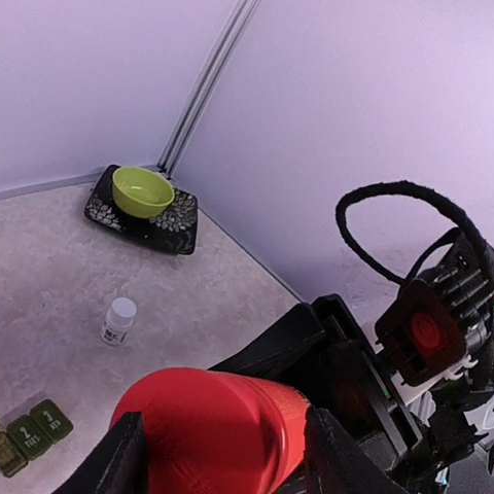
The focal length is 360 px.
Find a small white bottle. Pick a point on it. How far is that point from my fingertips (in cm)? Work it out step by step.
Where the fingertips would meet: at (226, 427), depth ≈ 9.4 cm
Small white bottle: at (120, 316), depth ≈ 39.6 cm
Ahead = object depth - fingertip depth = 39.6 - 9.4 = 30.2 cm
Right of the fingertips ≈ -11.5 cm
Down from the fingertips ≈ 2.7 cm
Total distance = √(ahead² + right² + down²) = √(30.2² + (-11.5)² + 2.7²) = 32.4 cm
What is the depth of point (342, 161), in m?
0.64
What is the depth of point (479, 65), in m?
0.45
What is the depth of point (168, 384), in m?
0.10
